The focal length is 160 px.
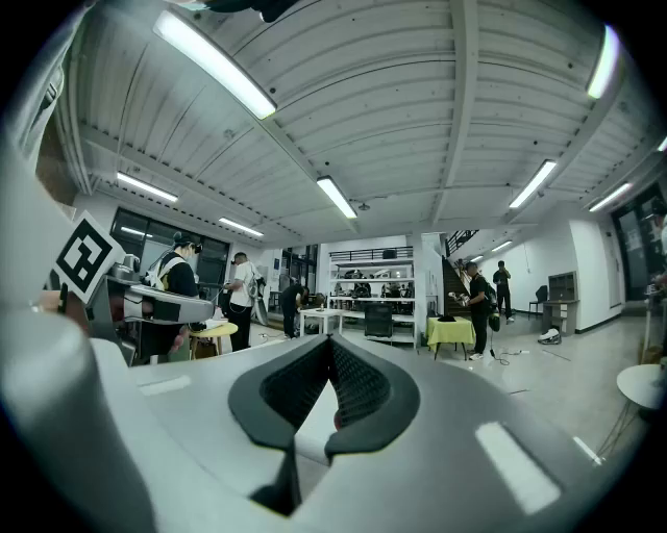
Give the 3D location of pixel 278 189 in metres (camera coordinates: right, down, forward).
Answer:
(-0.989, -1.294, 2.663)

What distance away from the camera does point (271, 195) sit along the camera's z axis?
9.291 feet

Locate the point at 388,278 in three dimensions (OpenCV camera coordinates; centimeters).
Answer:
(120.4, 39.1, 330.7)

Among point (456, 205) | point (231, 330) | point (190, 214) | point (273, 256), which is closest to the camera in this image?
point (231, 330)

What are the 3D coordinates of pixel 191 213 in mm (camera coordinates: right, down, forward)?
(-3833, -1265, 3326)

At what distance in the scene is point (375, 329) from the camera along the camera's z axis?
2.567m

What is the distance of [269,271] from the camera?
5.604 meters

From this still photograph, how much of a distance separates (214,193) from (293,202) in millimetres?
1615

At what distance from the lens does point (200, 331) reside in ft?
3.611

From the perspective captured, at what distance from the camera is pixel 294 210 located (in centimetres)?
343.9

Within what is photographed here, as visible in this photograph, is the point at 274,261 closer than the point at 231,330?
No

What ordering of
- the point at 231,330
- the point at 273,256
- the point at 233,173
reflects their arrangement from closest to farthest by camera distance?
the point at 231,330, the point at 233,173, the point at 273,256

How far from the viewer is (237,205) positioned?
3.028m

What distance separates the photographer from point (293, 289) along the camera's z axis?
131.65 inches

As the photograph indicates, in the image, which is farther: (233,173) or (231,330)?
(233,173)

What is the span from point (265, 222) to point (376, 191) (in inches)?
109.25

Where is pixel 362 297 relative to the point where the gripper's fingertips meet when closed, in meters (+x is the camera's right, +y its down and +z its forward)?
(0.674, 0.784, 3.394)

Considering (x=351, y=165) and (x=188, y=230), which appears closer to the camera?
(x=351, y=165)

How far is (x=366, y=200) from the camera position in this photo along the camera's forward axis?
283.7 centimetres

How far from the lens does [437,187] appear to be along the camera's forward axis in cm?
225.3

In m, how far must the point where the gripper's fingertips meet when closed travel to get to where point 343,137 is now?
2.134

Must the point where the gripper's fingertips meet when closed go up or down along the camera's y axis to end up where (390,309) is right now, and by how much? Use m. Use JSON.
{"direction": "down", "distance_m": 0.796}

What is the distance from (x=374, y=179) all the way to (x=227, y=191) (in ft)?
8.964

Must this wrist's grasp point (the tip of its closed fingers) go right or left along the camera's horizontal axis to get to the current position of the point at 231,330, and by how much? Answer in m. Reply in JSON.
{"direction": "left", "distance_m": 0.978}

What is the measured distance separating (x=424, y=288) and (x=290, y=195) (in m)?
3.441

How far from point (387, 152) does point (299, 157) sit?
1.137 meters

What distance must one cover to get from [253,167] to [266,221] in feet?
6.125
